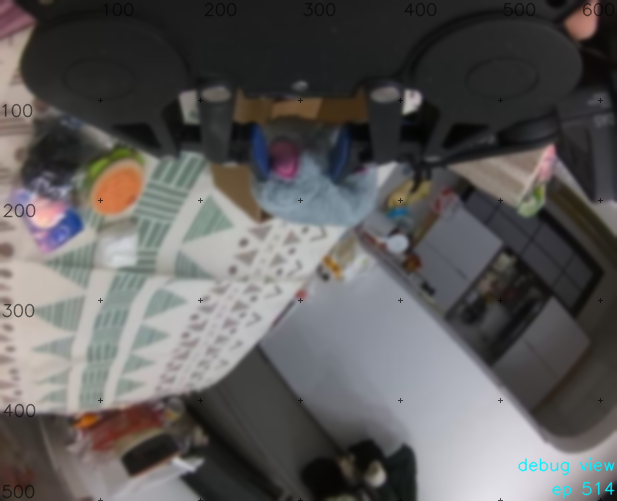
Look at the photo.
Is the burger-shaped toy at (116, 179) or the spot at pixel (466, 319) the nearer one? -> the burger-shaped toy at (116, 179)
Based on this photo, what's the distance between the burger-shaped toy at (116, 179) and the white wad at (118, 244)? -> 3.0 inches
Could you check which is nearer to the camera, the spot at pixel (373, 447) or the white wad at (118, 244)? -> the white wad at (118, 244)
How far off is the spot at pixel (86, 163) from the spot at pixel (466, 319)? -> 115.2 inches
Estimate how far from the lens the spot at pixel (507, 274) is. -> 90.5 inches
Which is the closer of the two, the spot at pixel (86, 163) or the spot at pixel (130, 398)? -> the spot at pixel (86, 163)
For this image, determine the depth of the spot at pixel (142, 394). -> 19.5 inches
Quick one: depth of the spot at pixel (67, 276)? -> 9.2 inches
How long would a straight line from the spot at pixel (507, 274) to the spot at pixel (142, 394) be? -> 117.8 inches
